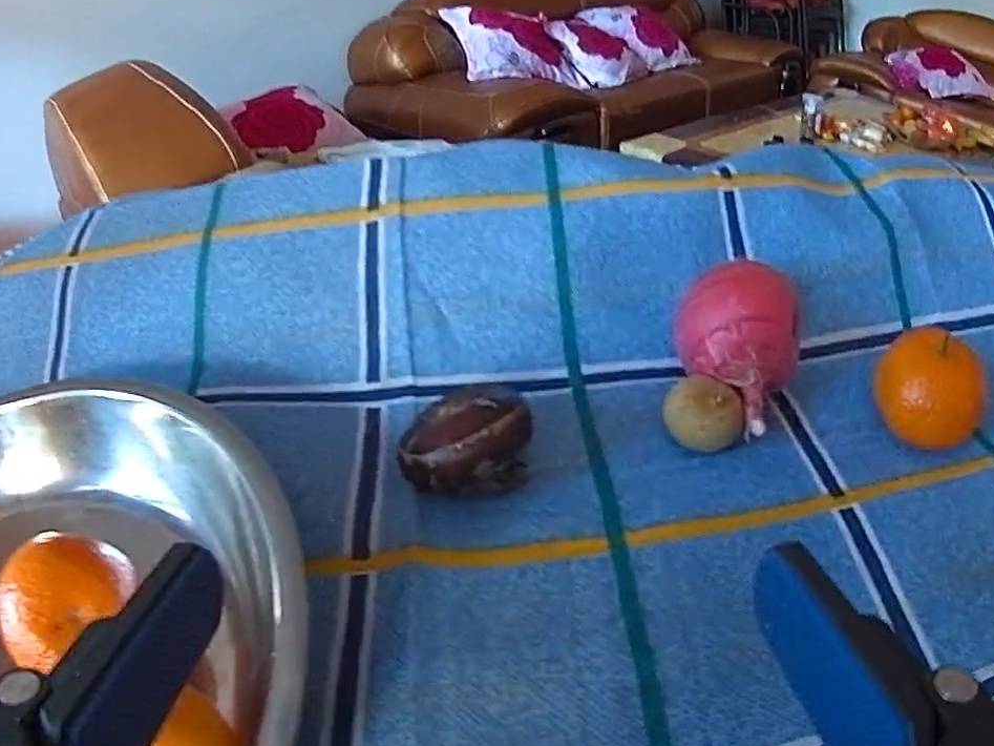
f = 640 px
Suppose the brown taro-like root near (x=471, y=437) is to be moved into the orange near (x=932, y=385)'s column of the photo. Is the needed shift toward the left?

No.

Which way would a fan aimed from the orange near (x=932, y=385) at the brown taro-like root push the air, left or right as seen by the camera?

Left.

